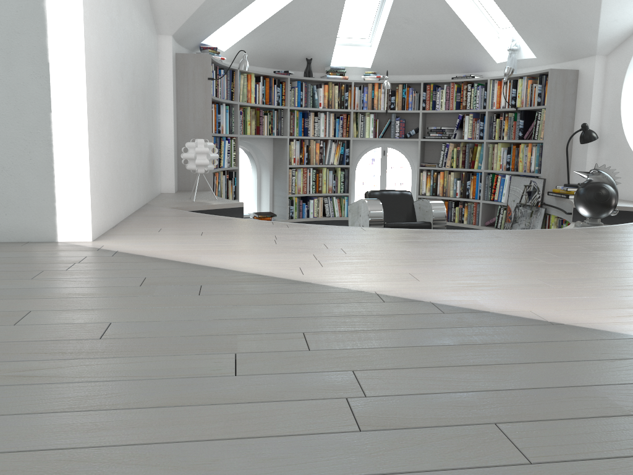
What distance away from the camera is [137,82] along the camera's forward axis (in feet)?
13.2

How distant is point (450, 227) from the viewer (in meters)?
7.39

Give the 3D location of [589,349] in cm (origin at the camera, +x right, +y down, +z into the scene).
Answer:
(70, 33, 141)

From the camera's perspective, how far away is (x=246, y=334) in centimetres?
147

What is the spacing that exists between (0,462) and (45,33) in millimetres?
2272

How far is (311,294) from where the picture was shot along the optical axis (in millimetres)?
1877

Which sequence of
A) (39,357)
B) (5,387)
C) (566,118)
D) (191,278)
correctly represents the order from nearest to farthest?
(5,387), (39,357), (191,278), (566,118)

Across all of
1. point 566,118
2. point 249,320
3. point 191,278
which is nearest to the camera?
point 249,320

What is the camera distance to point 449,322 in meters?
1.60

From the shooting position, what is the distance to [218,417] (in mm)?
1027

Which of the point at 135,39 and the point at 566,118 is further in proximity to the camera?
the point at 566,118

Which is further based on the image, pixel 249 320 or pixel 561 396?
pixel 249 320

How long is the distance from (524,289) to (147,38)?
372 cm

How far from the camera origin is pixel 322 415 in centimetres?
104

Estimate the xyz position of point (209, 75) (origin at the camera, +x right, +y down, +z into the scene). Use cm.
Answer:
(-107, -145, 548)

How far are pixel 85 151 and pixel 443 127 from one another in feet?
18.0

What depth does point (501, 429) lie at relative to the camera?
3.30 feet

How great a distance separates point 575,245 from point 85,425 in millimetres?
2642

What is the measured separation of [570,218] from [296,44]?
12.8 ft

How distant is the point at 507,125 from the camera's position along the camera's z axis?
22.1 feet

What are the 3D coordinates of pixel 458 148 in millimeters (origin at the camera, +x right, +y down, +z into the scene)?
(1876, -956, 7247)

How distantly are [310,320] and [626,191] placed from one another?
5.04m

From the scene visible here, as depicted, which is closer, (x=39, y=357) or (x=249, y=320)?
(x=39, y=357)
